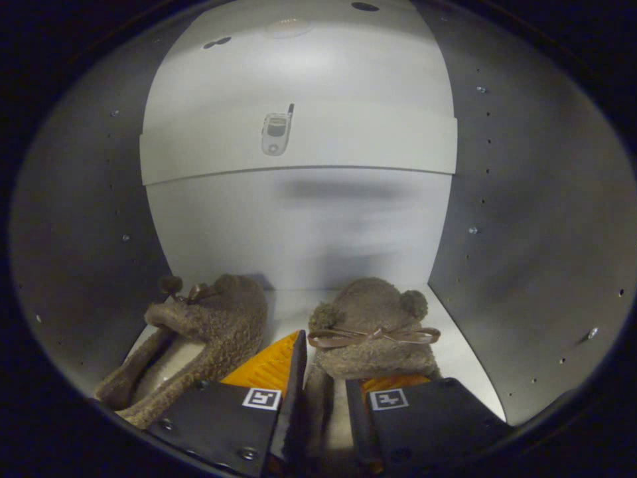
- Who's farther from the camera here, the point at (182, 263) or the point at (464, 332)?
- The point at (182, 263)
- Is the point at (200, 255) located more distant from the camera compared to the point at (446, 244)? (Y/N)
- Y
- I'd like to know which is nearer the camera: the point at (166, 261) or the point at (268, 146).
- The point at (268, 146)
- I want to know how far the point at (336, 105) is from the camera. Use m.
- Approx. 0.158 m
